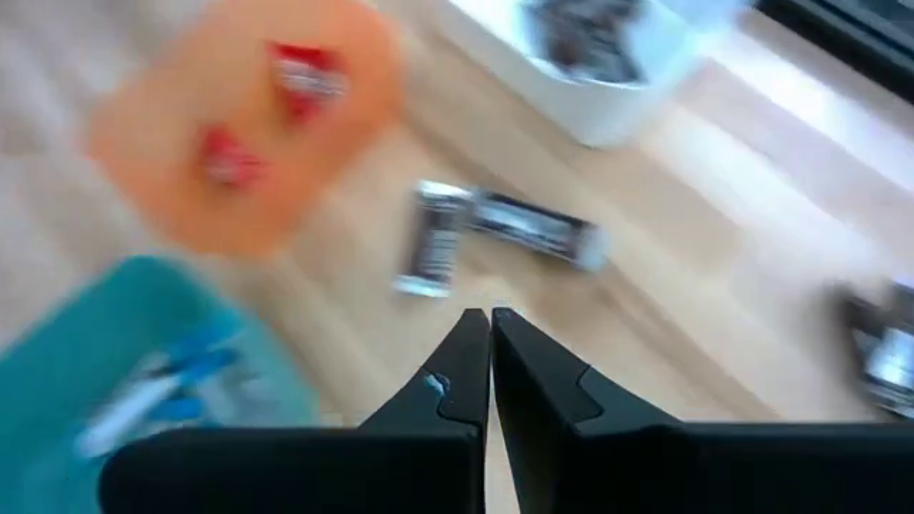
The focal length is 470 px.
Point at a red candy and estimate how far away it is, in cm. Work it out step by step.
Position in the image: (312, 80)
Endpoints: (279, 84), (340, 69)
Apparent size = sqrt((340 - 279)^2 + (84 - 69)^2) = 63 px
Real size: about 4.4 cm
Depth = focal length * real size / apparent size = 470 * 4.4 / 63 = 32.8 cm
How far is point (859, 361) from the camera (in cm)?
25.7
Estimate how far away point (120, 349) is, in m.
0.277
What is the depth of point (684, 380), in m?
0.266
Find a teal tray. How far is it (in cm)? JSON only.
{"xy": [134, 311], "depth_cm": 26.5}
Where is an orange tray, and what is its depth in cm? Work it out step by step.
Position in the image: (207, 86)
Endpoints: (185, 38), (330, 183)
Apparent size = sqrt((330 - 185)^2 + (183 - 38)^2) = 205 px
Real size: about 13.2 cm
Depth = focal length * real size / apparent size = 470 * 13.2 / 205 = 30.3 cm
